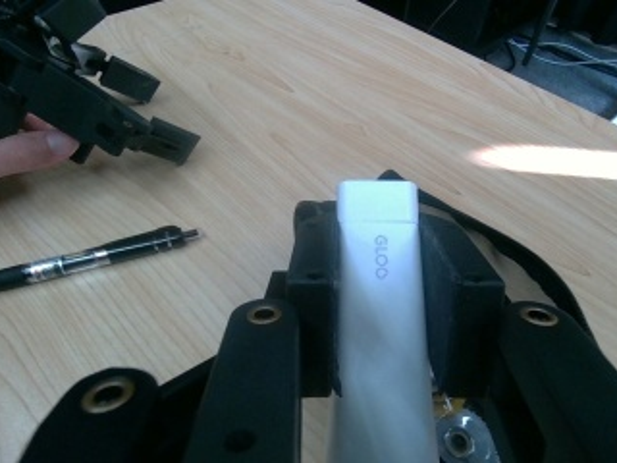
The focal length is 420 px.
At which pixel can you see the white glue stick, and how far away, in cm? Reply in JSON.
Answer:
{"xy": [380, 290], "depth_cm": 9.2}

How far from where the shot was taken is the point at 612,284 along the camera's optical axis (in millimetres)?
253

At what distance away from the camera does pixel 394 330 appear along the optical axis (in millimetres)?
88

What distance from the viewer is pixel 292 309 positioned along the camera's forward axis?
2.89 inches

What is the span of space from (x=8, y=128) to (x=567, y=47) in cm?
203.1

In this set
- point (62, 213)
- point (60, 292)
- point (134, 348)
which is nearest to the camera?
point (134, 348)

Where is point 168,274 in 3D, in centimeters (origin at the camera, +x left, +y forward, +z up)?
(8.1, 25.0, -2.5)

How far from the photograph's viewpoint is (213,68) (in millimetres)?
400

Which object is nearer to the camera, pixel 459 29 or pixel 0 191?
pixel 0 191

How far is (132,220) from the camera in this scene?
0.276 meters

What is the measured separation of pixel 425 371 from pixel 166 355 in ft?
0.553

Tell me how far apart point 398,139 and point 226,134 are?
0.452ft

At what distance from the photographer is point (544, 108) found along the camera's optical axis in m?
0.376

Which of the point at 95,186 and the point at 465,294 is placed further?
the point at 95,186

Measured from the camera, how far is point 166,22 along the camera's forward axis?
458mm

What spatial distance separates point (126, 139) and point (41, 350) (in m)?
0.121

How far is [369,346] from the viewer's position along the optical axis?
8.7cm

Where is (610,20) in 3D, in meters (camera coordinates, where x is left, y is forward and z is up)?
(-1.241, 1.632, 0.869)
